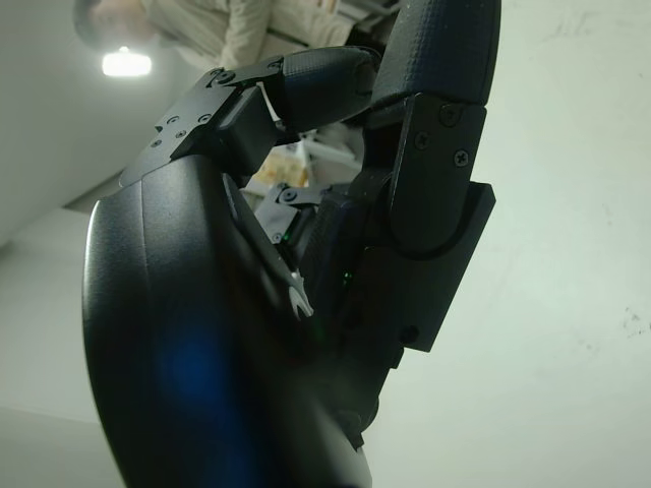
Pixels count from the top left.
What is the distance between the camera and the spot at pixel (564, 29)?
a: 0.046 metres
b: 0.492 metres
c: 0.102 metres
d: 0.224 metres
d
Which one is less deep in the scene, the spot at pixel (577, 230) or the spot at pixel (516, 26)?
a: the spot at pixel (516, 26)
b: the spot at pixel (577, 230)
b
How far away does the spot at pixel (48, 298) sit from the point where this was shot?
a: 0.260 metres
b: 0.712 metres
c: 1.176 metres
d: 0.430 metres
c
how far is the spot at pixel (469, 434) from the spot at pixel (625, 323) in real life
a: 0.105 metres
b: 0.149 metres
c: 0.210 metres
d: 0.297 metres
b
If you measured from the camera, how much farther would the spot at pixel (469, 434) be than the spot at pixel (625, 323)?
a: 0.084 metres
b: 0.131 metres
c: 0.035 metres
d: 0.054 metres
a
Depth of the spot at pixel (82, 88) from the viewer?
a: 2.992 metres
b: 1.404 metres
b
